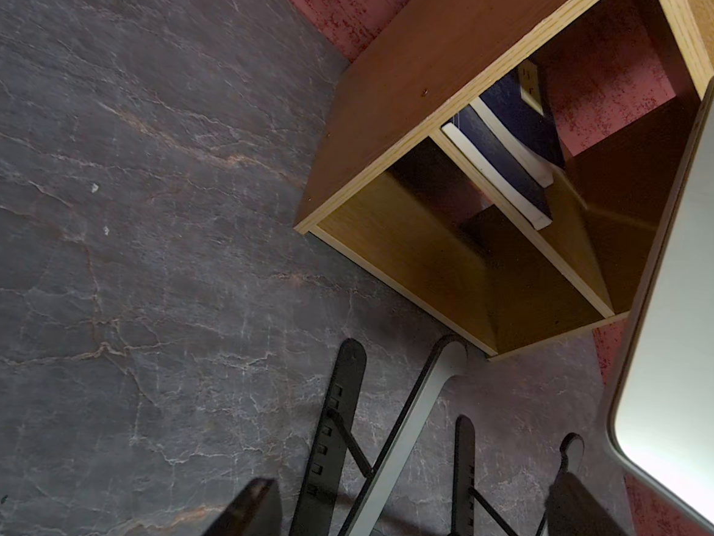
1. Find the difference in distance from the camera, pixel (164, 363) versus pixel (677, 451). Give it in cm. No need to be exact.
16 centimeters
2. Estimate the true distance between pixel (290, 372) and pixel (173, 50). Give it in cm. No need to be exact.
29 centimeters
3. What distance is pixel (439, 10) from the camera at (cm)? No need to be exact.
37 centimeters
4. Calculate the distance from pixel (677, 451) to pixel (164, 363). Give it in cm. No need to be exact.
28 centimeters
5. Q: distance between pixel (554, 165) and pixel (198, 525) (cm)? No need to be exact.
36 centimeters
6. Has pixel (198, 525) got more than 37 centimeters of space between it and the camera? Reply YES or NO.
NO
